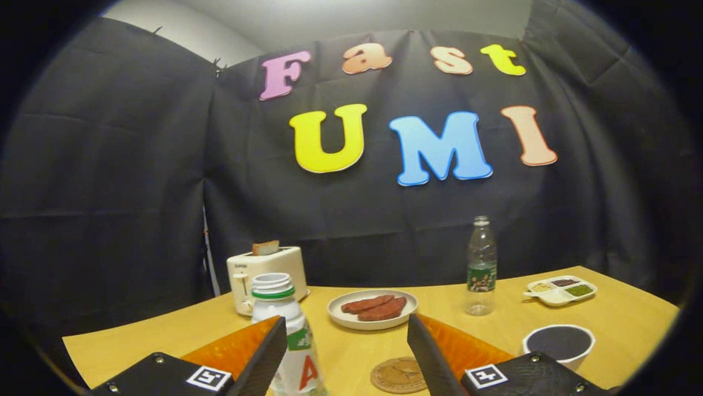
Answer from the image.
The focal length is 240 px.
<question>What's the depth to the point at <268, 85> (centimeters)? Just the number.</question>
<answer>95.7</answer>
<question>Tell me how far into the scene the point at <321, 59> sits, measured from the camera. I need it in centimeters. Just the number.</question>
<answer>95.9</answer>
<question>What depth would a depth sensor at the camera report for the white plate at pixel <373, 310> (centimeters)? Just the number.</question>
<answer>36.3</answer>
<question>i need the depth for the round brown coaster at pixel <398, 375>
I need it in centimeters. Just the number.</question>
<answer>19.0</answer>
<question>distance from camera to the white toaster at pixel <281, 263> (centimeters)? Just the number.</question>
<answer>51.2</answer>
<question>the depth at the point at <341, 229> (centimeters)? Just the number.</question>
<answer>79.0</answer>
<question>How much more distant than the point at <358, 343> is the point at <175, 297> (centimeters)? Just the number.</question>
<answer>37.5</answer>
